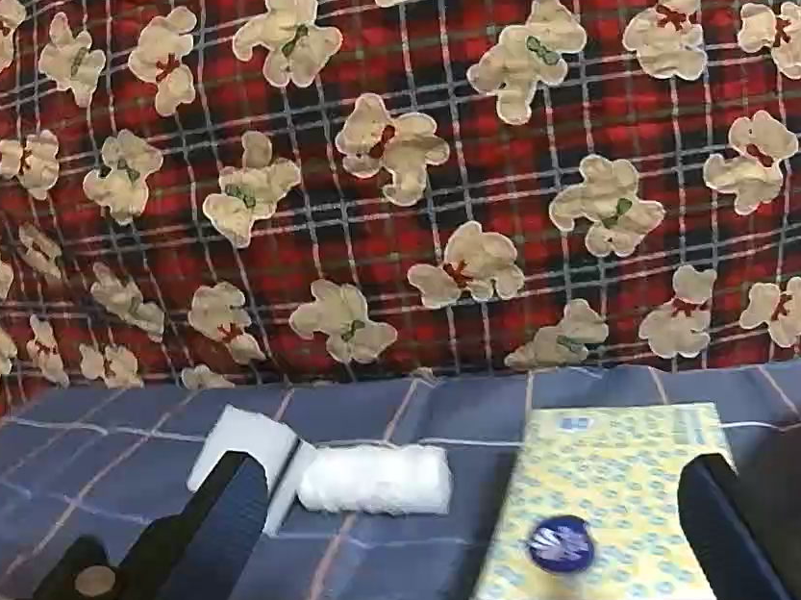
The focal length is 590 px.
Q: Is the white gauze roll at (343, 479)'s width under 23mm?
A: No.
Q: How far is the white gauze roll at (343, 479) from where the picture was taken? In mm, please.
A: 285
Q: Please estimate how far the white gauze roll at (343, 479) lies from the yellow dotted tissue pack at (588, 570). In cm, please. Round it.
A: 15
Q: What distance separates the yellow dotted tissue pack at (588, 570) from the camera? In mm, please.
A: 169
